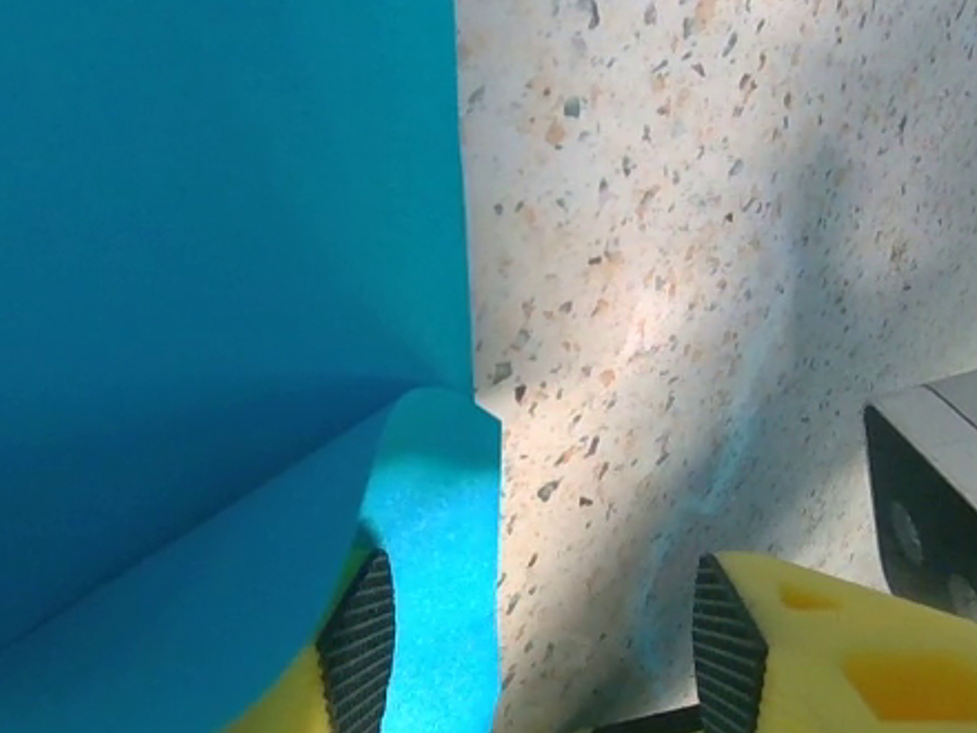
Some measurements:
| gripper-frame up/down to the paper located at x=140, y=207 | Up: 4.9 cm |
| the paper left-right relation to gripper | Left |
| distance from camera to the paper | 6.1 cm |
